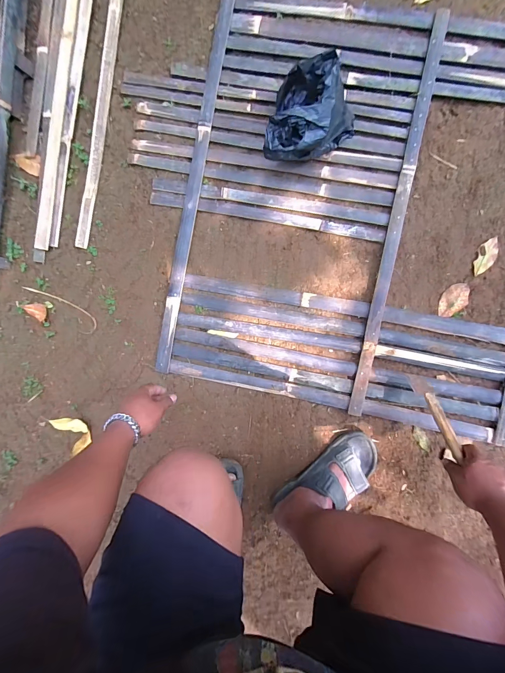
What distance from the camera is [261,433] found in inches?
29.66

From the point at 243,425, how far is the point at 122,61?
36.22 inches

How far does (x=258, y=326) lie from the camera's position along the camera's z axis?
0.732m

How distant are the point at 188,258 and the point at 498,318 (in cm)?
73.2

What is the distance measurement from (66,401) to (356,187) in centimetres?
88.0

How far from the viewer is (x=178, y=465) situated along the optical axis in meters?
0.381

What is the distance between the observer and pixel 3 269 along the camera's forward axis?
0.788 meters

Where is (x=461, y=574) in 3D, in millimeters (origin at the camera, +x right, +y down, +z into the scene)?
(225, 256, 332)

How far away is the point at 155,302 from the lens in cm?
75.9

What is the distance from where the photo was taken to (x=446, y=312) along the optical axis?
0.713 m

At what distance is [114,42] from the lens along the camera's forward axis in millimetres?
731

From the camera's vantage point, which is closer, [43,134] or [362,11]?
[362,11]

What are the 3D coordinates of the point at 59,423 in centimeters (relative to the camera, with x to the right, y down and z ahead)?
(-49.2, 22.2, 78.8)

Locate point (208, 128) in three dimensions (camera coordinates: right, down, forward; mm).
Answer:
(-103, -483, 716)

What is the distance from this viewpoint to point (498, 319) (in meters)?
0.705

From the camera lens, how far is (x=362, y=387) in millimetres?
708

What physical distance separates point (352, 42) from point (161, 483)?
95.3 cm

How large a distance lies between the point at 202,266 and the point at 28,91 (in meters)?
0.614

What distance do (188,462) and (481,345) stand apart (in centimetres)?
69.6
